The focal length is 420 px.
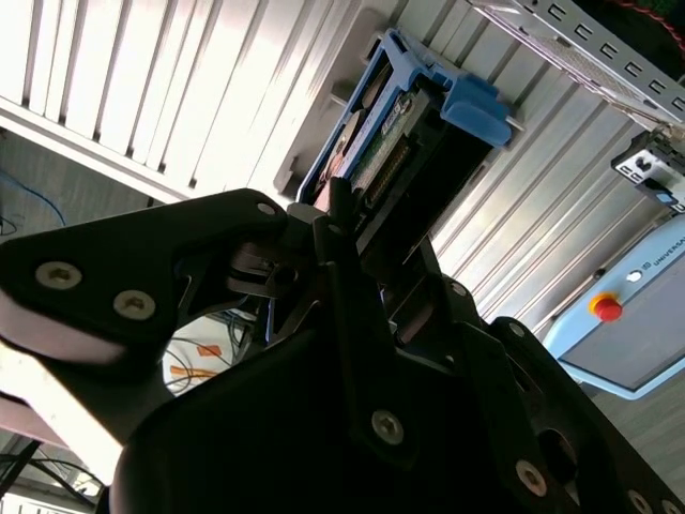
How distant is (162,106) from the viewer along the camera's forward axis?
0.471m

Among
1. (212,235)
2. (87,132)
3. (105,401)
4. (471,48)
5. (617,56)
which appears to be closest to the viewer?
(105,401)

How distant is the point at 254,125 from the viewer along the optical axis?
47.8 cm

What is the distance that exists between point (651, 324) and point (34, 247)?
68.6 centimetres

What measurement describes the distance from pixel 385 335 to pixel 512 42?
43.5 cm

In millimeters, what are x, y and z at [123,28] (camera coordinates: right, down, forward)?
(-223, -232, 429)

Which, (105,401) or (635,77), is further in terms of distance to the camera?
(635,77)

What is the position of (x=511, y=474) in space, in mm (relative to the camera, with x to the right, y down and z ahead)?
(28, 36, 69)

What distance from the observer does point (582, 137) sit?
0.467 metres

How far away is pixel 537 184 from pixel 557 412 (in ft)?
1.483

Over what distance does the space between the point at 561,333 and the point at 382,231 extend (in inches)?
20.86

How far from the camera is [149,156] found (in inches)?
19.83

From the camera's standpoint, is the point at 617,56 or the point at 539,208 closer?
the point at 617,56

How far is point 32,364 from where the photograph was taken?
0.224 feet

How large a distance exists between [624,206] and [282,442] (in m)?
0.572

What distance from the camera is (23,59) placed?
45.0 centimetres

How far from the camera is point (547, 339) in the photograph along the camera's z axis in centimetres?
58.0

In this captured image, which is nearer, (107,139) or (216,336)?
(107,139)

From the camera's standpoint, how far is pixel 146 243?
85 mm

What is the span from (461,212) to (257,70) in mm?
287

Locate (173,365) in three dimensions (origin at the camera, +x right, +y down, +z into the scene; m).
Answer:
(-0.672, 0.444, 1.690)

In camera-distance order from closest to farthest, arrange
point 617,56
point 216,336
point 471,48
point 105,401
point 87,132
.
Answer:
point 105,401
point 617,56
point 471,48
point 87,132
point 216,336

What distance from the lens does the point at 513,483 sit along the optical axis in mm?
68
